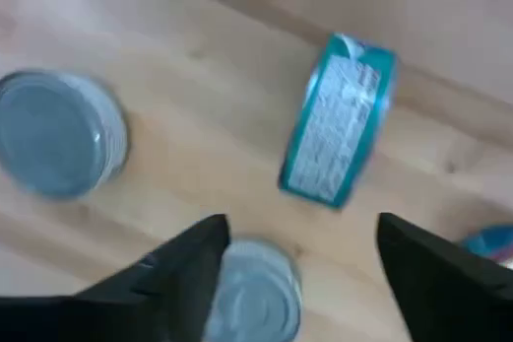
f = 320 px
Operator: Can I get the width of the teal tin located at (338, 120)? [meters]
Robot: 0.031 m
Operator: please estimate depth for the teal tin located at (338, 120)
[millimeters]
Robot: 125 mm
